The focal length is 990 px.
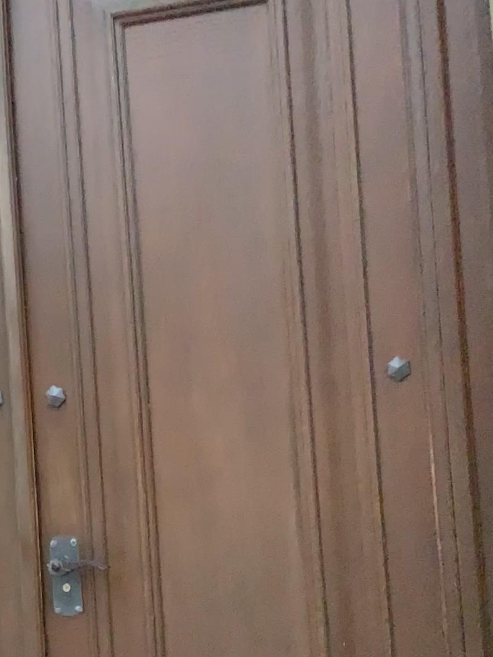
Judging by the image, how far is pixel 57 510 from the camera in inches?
106

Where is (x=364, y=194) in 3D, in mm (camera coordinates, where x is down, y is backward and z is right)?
(-348, -2623, 306)

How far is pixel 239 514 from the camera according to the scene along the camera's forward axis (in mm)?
2609

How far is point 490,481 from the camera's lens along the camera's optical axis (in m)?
2.48

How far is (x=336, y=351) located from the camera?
260 centimetres

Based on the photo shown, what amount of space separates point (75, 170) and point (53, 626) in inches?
50.0

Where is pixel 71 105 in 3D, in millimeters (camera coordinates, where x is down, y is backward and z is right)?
(-623, -2795, -491)

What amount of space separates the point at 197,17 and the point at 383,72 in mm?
533

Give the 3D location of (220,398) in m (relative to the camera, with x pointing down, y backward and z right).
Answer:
(0.19, -2.65, -0.07)

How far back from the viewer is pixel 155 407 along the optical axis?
8.76 feet

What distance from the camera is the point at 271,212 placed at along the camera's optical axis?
2.66 metres

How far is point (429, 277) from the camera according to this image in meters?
2.57

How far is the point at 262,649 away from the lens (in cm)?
257

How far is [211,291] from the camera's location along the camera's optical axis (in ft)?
8.78
